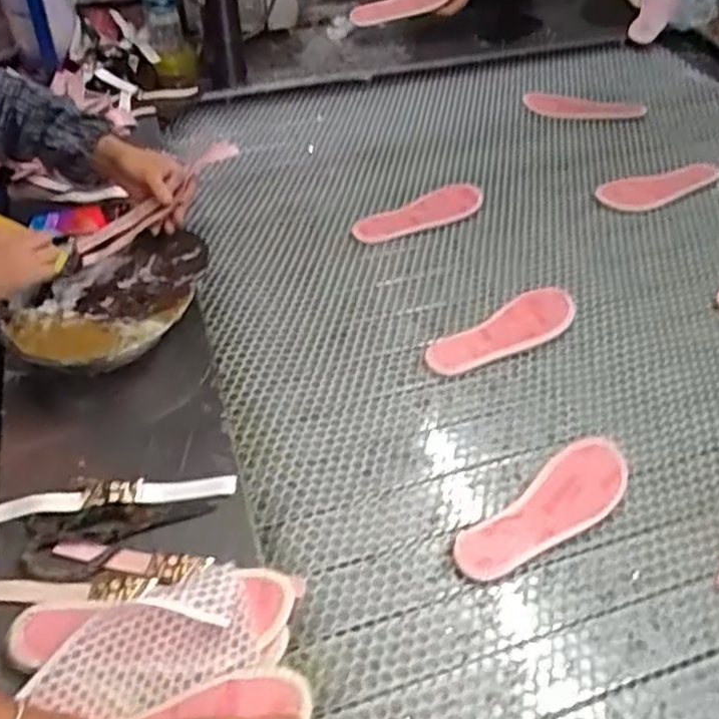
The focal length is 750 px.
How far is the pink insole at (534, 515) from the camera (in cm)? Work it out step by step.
Edges: (465, 577), (621, 451)
True size ≈ 21.6 cm
Apparent size = √((621 − 465)² + (577 − 451)²) = 201 px
Depth = focal length × true size ÷ apparent size = 750 × 21.6 ÷ 201 = 80.6 cm
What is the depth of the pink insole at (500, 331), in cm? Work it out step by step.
Edges: (427, 366), (573, 300)
True size ≈ 21.6 cm
Apparent size = √((573 − 427)² + (366 − 300)²) = 160 px
Depth = focal length × true size ÷ apparent size = 750 × 21.6 ÷ 160 = 101.3 cm
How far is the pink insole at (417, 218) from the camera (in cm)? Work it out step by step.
Edges: (353, 237), (483, 193)
True size ≈ 22.2 cm
Apparent size = √((483 − 353)² + (237 − 193)²) = 137 px
Depth = focal length × true size ÷ apparent size = 750 × 22.2 ÷ 137 = 121.5 cm
